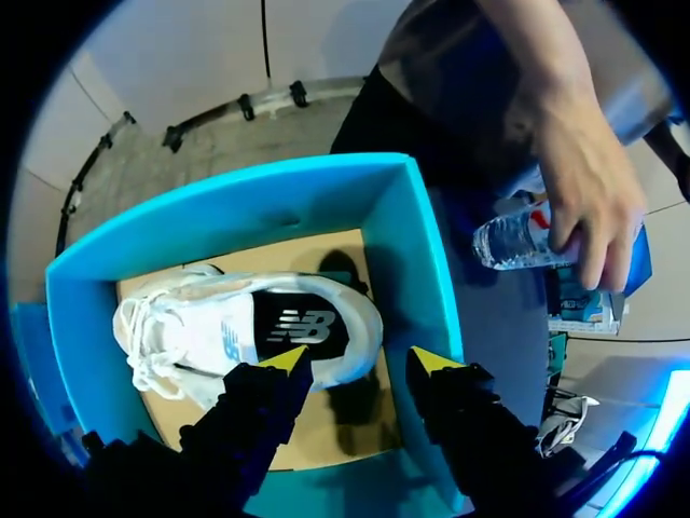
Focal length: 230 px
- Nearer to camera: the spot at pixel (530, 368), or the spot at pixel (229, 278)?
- The spot at pixel (229, 278)
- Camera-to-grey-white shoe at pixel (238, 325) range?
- 125 mm
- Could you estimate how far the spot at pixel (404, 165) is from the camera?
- 119 mm
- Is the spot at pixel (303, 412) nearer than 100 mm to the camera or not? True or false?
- False
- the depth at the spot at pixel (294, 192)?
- 129 mm
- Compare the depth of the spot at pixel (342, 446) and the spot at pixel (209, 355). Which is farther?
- The spot at pixel (342, 446)
